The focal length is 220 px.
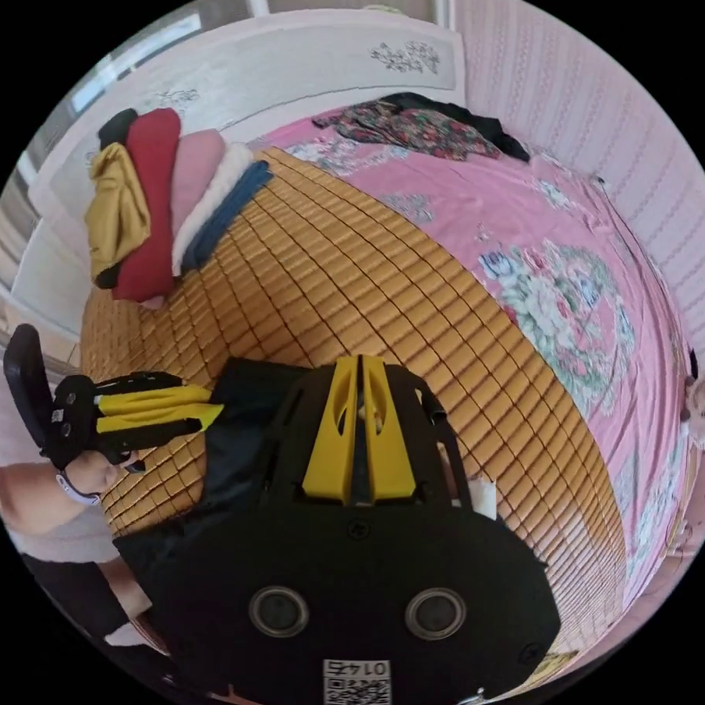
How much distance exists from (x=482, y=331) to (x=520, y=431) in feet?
0.46

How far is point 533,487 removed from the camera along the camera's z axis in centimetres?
18.8

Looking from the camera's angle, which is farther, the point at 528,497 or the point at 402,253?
the point at 402,253

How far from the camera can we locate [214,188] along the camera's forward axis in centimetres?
31.0

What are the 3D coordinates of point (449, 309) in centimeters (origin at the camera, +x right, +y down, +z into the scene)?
(13.1, -5.9, 27.6)

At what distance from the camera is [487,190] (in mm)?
366

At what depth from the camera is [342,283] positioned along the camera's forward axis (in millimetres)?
300

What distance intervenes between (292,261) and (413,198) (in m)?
0.27

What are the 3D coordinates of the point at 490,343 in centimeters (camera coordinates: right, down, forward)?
(18.3, -1.3, 25.8)

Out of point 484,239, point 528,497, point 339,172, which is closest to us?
point 528,497

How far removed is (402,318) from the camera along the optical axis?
0.28m

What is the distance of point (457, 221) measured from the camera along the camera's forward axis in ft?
1.09

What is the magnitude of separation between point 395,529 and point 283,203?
51.8 cm

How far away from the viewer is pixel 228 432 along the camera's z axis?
0.25 meters

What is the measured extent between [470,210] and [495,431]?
0.40 metres

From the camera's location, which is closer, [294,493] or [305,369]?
[294,493]

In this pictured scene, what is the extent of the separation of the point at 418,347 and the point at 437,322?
0.04m

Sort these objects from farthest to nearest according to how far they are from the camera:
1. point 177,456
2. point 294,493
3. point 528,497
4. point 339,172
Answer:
point 339,172 > point 177,456 > point 528,497 > point 294,493

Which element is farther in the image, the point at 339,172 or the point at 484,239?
the point at 339,172

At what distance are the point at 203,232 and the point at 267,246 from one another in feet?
0.47

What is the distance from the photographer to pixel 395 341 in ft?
0.88

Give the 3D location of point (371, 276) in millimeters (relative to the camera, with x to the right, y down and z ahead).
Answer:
(26, -108, 300)

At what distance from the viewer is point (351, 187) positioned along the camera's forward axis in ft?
1.26
